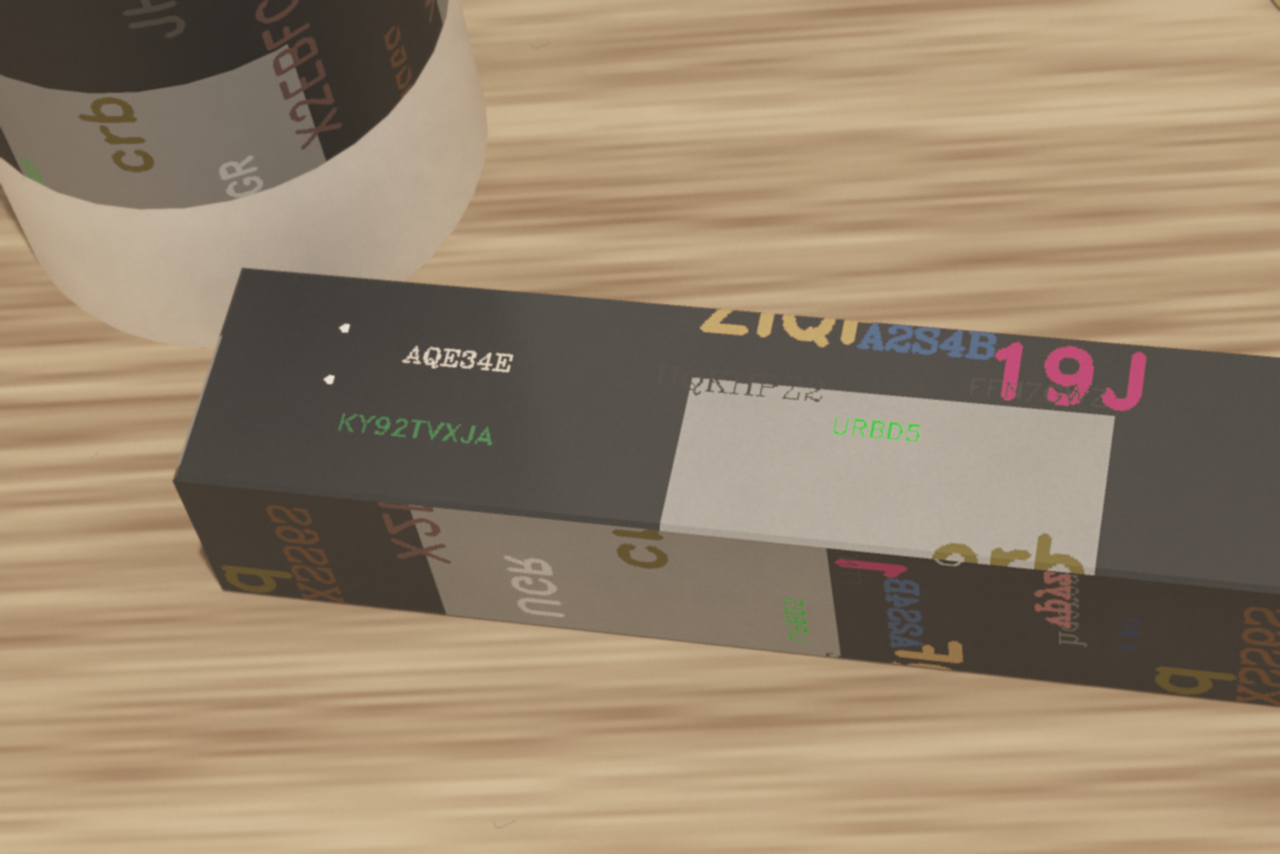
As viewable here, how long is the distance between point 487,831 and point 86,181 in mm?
126

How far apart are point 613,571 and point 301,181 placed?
0.286 ft

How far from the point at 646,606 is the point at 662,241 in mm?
82

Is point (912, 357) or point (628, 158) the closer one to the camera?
point (912, 357)

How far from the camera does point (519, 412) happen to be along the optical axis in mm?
473

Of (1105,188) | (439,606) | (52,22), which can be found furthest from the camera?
(1105,188)

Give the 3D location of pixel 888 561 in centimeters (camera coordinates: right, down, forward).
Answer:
(3.7, 2.0, 45.4)

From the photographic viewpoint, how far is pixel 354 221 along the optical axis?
51.6 cm

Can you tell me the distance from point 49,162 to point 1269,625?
21.0 cm

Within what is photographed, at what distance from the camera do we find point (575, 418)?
471mm

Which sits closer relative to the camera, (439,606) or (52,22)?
(52,22)

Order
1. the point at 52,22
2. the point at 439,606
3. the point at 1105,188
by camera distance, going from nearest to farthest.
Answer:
the point at 52,22
the point at 439,606
the point at 1105,188

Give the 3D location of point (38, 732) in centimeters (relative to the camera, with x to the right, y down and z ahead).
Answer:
(-9.8, 5.0, 49.3)

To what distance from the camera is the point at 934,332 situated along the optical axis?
47.2 centimetres

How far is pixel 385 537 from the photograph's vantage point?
1.566ft

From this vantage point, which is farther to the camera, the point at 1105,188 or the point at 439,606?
the point at 1105,188

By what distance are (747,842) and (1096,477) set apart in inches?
3.07

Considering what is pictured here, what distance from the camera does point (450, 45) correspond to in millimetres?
520

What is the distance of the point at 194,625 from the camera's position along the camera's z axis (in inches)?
19.71

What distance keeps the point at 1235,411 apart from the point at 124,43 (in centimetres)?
17.9

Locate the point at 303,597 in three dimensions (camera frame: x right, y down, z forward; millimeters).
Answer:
(-56, 28, 500)

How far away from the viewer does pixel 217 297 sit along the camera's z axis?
520mm

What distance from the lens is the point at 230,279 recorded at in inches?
20.31
